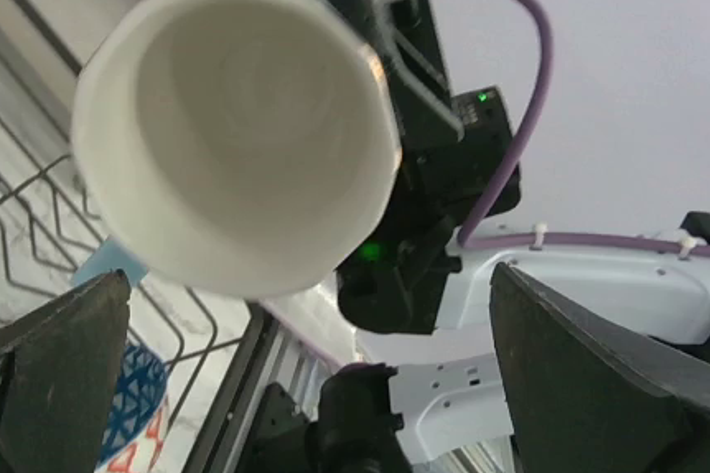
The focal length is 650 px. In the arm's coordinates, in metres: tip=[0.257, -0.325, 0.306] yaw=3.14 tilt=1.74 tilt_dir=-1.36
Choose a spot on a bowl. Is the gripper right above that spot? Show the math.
Bowl: pixel (137, 422)
Going straight down, the gripper lands: below the image
Gap right in the image: about 0.081 m
Gap up in the image: about 0.090 m
Image right, in the arm's axes = (cos(yaw), sin(yaw)) = (cos(3.14), sin(3.14)) = (-1.000, 0.002)
Image up, in the arm's axes = (-sin(yaw), cos(yaw)) = (-0.002, -1.000)
Move = gap right * image right + gap up * image up = 0.081 * (-1.000, 0.002) + 0.090 * (-0.002, -1.000) = (-0.081, -0.090) m
Goal = tip + move = (0.257, -0.325) + (-0.081, -0.090) = (0.176, -0.415) m
Length of the move = sqrt((-0.081)^2 + (-0.090)^2) = 0.121 m
Lined up (within 0.02 m)? 0.121 >= 0.02, so no
